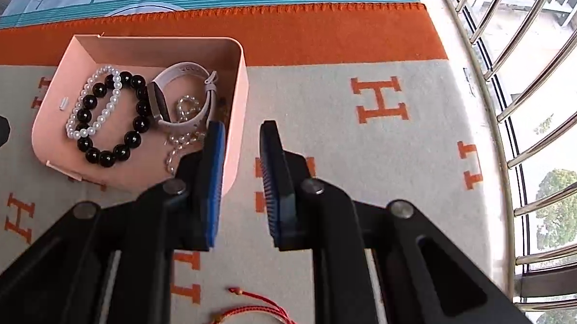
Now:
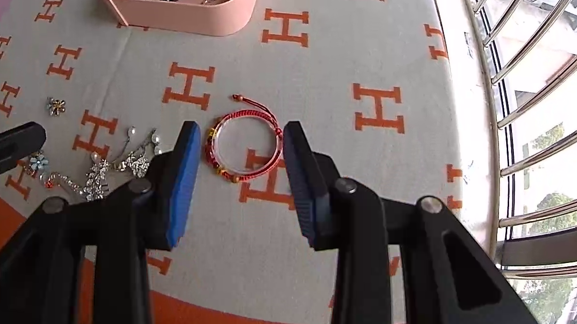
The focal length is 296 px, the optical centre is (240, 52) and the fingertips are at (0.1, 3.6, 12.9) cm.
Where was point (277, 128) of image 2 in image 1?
[289, 322]
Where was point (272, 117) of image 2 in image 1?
[281, 311]
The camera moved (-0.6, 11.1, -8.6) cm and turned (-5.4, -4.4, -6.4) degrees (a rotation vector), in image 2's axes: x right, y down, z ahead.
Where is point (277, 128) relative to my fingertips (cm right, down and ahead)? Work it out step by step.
In image 1: (289, 322)
Lens distortion: too large to triangulate
Depth by eye ~ 23.5 cm
Right of the camera ~ 3.0 cm
Down from the camera ~ 6.2 cm
From the fingertips = (right, down, depth) - fingertips = (3.0, 6.2, 23.5) - (0.1, 3.6, 12.9) = (2.9, 2.6, 10.6) cm
Would closing now pinch that exact spot? no
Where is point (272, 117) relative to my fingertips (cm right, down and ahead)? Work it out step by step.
In image 1: (281, 311)
Lens distortion: too large to triangulate
Depth by eye ~ 24.4 cm
Right of the camera ~ 2.7 cm
Down from the camera ~ 5.5 cm
From the fingertips = (right, down, depth) - fingertips = (2.7, 5.5, 24.4) - (0.1, 3.6, 12.9) = (2.6, 1.9, 11.5) cm
Would closing now pinch that exact spot? no
